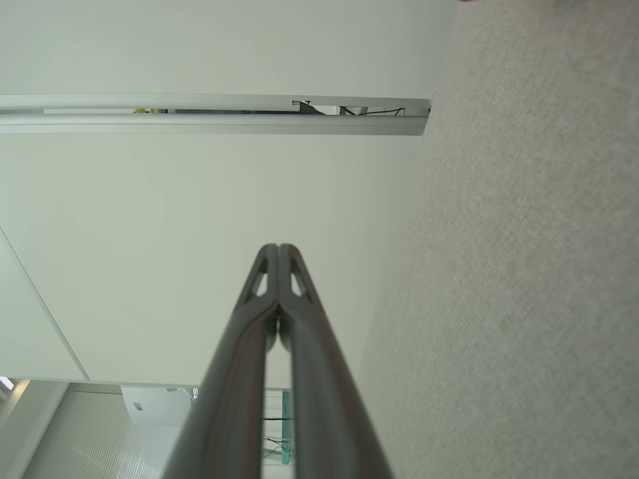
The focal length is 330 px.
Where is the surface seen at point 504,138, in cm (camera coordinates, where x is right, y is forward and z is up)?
(11.5, 21.4, 6.4)

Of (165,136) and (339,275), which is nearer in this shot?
(165,136)

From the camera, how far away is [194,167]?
2.194 ft

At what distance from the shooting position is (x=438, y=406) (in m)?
0.288

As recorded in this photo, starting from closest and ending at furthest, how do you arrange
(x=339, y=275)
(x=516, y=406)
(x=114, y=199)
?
(x=516, y=406) → (x=114, y=199) → (x=339, y=275)

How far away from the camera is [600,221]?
148 millimetres

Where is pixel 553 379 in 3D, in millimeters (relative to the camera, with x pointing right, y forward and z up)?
(116, 172, -70)

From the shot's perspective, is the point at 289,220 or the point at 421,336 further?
the point at 289,220

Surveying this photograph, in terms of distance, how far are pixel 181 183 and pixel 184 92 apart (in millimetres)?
196

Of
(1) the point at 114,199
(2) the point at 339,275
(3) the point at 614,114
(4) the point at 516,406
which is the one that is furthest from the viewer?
(2) the point at 339,275

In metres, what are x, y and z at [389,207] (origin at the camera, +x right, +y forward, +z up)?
(0.156, 0.762, 0.075)

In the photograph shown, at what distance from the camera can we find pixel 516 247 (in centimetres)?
20.0

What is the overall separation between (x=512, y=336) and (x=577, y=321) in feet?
0.154

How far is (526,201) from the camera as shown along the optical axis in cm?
19.2

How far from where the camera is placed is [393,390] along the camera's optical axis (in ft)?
1.357

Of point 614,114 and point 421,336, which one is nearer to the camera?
point 614,114

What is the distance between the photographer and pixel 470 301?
24.6 centimetres

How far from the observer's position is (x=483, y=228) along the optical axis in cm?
23.3

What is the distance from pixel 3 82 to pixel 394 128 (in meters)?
0.752

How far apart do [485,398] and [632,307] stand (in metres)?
0.119

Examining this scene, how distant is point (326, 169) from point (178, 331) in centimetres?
69.8

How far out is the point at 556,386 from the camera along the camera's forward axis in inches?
6.67

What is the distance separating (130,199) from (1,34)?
36.6cm
